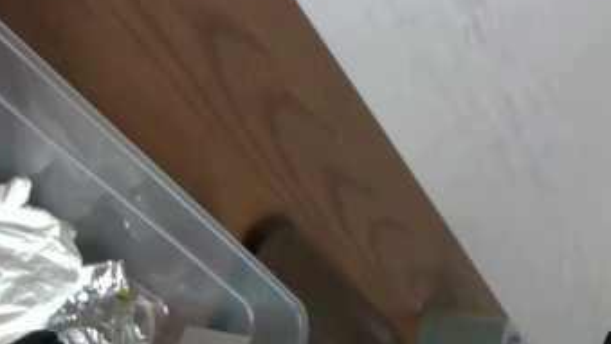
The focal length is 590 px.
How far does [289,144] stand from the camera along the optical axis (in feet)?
1.614

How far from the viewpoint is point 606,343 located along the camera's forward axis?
0.981 m

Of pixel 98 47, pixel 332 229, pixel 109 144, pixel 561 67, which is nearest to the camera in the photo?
pixel 109 144

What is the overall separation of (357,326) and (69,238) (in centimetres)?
35.0

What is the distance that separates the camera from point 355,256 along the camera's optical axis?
0.577 metres

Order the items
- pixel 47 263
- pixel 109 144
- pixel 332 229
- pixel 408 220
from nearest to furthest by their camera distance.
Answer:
pixel 109 144 → pixel 47 263 → pixel 332 229 → pixel 408 220

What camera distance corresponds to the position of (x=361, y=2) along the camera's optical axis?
49.0cm

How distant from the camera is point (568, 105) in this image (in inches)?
20.61

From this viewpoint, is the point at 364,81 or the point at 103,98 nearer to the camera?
the point at 103,98

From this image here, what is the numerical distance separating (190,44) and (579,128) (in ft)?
1.222

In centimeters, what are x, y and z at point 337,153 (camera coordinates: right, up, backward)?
(3.1, 1.8, -55.6)

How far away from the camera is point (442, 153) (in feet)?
2.110

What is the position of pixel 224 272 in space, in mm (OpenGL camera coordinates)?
(-42, -52, -309)

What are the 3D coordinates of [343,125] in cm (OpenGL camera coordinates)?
(3.7, 4.6, -56.8)

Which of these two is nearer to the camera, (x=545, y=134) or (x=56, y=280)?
(x=56, y=280)

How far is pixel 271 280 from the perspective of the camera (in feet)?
1.014

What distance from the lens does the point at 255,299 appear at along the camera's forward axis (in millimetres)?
326

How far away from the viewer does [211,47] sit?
1.377 feet

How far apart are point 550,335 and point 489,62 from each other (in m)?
0.706

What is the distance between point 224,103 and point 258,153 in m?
0.051

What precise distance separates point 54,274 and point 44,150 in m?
0.059

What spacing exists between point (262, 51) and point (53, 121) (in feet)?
0.846

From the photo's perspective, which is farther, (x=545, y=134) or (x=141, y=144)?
(x=545, y=134)
